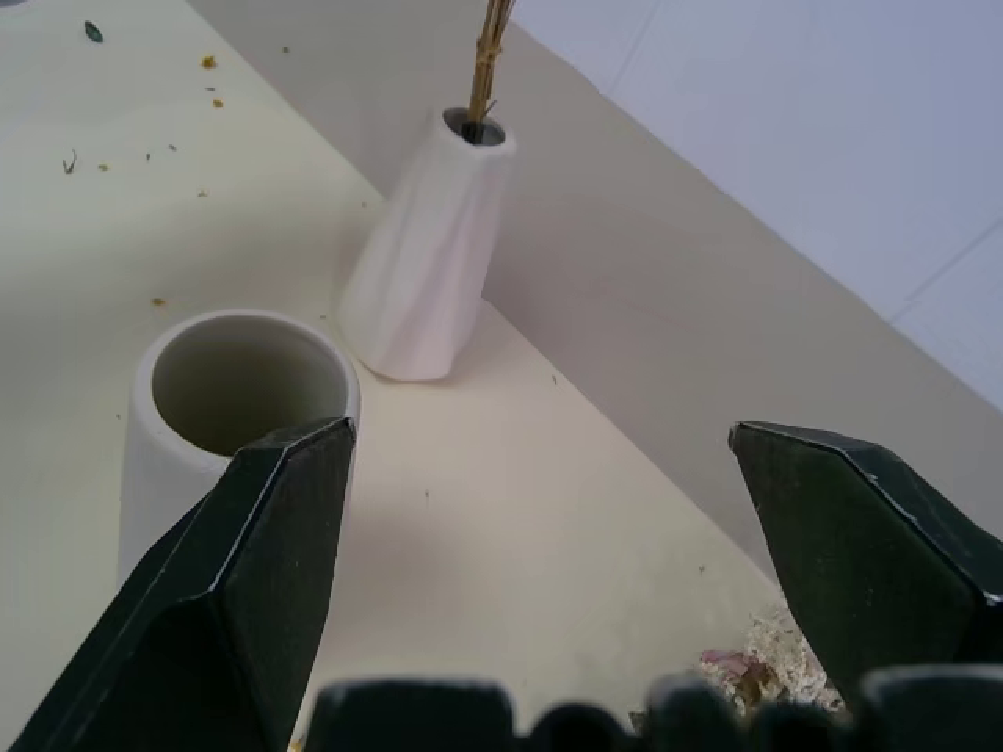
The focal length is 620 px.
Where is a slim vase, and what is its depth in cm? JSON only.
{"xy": [412, 293], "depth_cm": 32.3}
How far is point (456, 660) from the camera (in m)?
0.279
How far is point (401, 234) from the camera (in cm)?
30.9
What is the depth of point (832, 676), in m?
0.076
